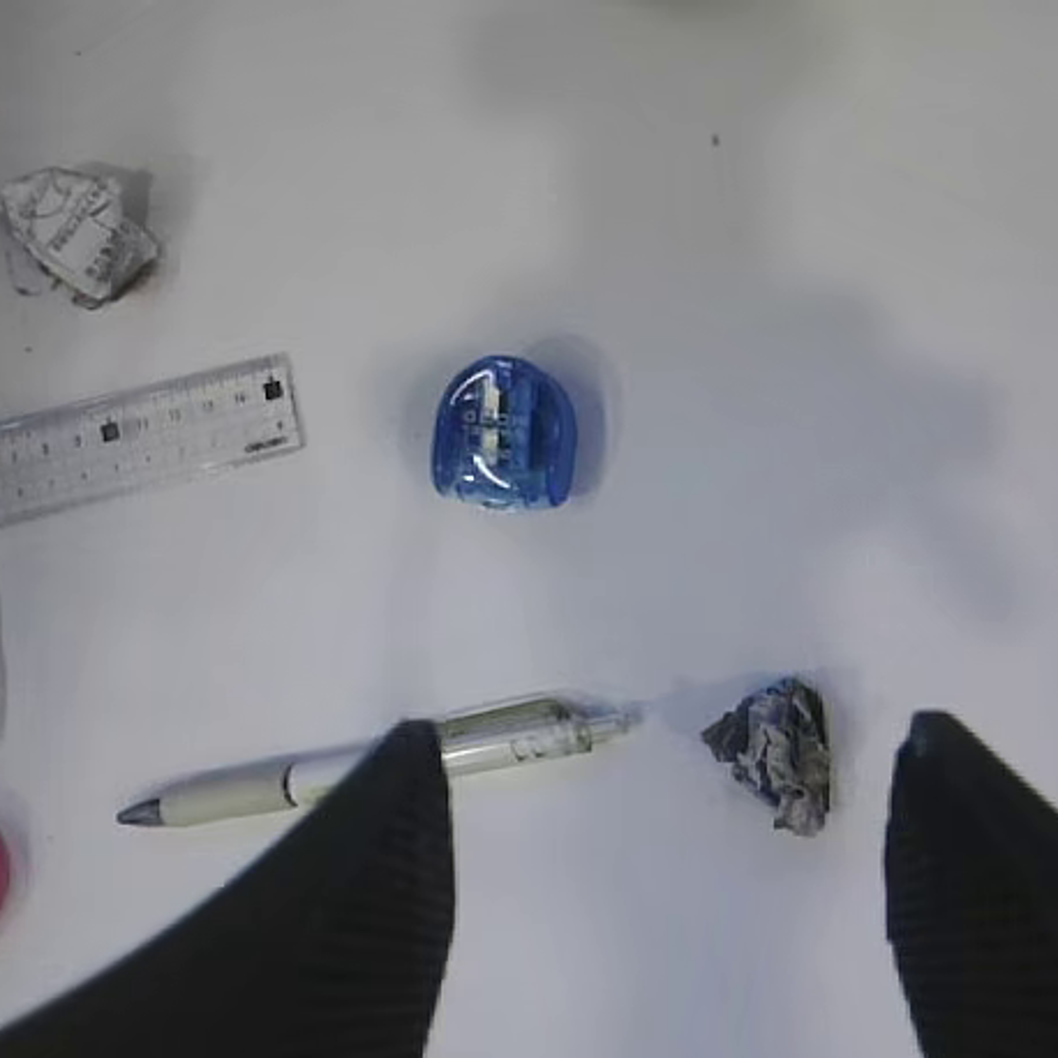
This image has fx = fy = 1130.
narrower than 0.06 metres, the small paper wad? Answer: yes
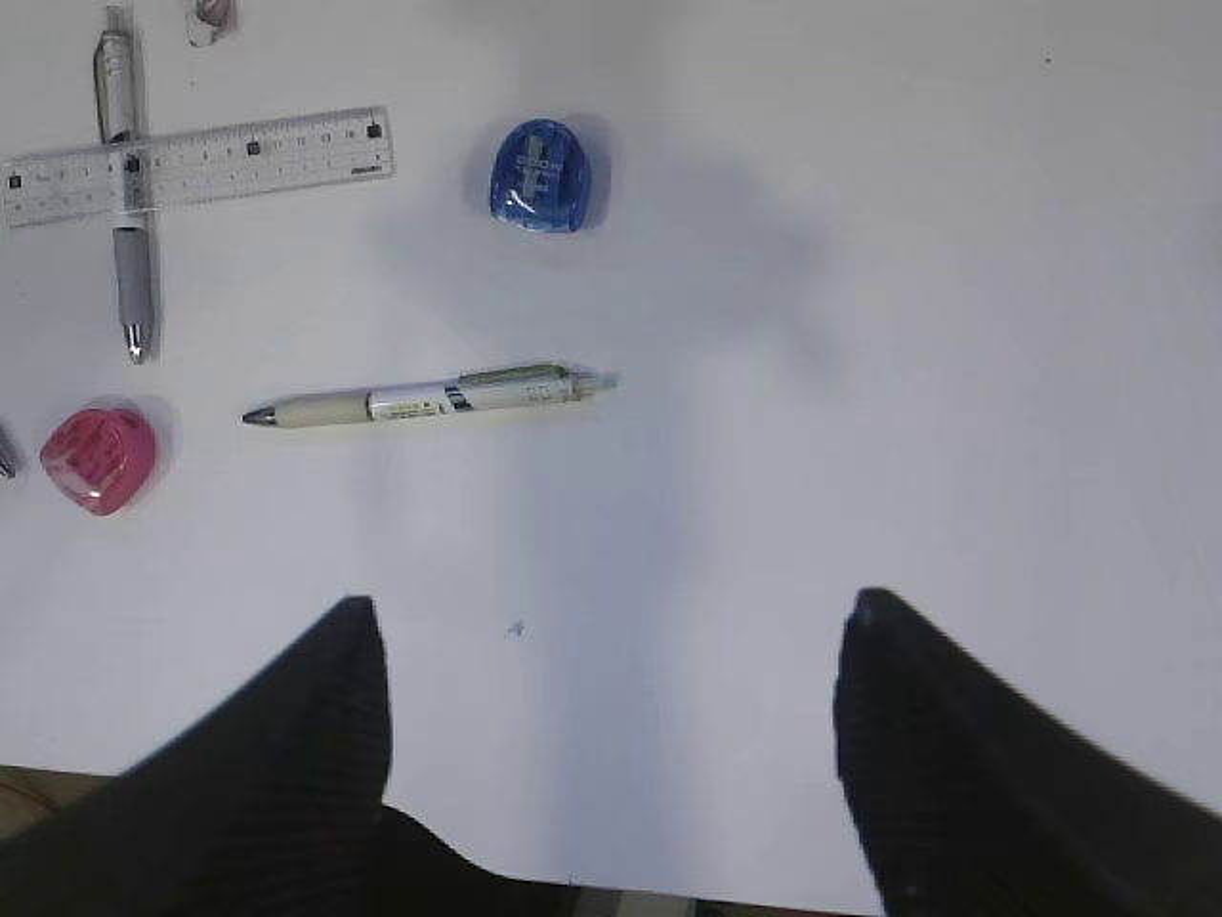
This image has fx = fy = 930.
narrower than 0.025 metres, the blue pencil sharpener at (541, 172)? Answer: no
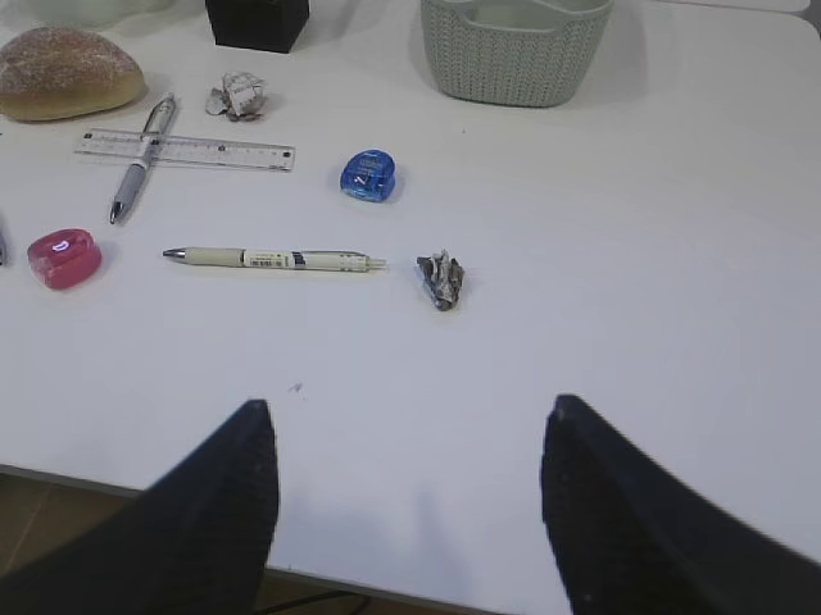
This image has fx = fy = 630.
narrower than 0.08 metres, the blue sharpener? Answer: yes
